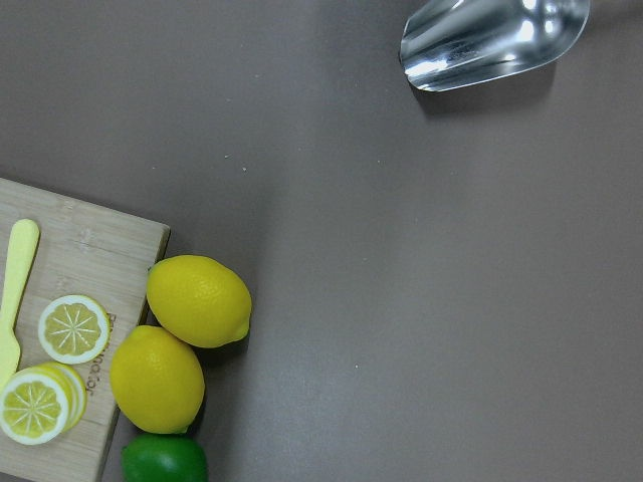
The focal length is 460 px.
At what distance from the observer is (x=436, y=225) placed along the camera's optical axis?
1.356 feet

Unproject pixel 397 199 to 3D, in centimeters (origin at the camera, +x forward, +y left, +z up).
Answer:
(41.4, -6.6, 3.6)

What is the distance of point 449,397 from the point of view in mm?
411

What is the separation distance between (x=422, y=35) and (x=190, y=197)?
0.807 ft

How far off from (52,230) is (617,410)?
20.38 inches

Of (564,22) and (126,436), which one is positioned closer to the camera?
(564,22)

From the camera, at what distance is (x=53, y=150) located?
41.3 centimetres

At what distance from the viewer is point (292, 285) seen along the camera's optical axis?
0.412 meters

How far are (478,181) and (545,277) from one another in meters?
0.104

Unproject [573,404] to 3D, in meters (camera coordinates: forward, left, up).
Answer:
(0.411, -0.222, -0.146)

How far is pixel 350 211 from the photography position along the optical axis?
1.356 ft

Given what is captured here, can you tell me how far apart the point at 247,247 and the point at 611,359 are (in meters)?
0.339

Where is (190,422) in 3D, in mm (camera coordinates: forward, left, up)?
(376, 107, -148)

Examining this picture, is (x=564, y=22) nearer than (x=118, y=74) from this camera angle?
Yes

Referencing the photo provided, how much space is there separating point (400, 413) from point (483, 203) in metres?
0.200

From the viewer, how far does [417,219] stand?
1.356 ft

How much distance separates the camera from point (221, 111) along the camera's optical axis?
41.4cm

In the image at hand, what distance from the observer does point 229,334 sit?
0.365 metres

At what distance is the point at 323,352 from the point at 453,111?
244mm

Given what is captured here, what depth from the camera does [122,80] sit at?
1.360 feet
